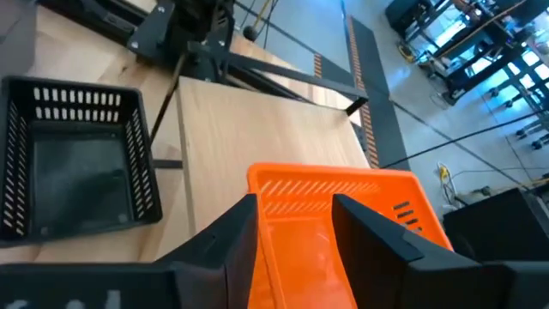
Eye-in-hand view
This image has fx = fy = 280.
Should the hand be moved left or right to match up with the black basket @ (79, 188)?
Pretty sure it's left.
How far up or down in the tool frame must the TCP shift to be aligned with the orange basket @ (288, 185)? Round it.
Go 0.02 meters down.
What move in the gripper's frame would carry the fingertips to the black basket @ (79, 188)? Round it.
Move the gripper 0.21 meters left, 0.07 meters down and 0.15 meters forward.
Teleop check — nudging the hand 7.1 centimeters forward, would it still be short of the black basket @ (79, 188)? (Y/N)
Y
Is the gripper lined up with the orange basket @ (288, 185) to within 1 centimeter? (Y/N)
N
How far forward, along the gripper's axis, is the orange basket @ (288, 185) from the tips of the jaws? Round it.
About 0.06 meters, forward only.
